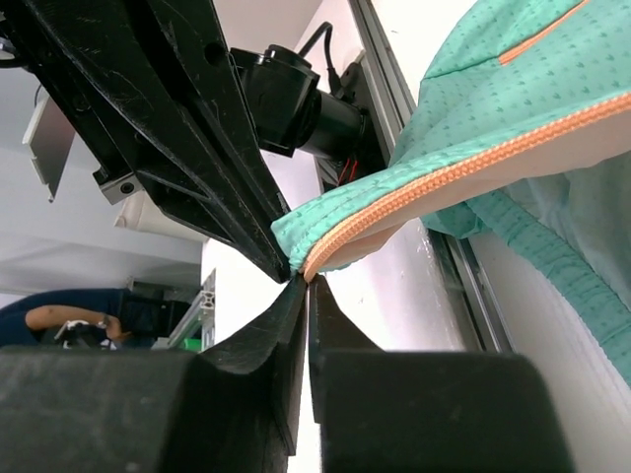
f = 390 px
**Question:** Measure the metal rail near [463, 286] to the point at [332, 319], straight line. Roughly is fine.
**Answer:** Around 199 millimetres.

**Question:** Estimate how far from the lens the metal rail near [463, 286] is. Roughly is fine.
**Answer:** That's 271 millimetres.

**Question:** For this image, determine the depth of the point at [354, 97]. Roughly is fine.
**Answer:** Approximately 438 millimetres.

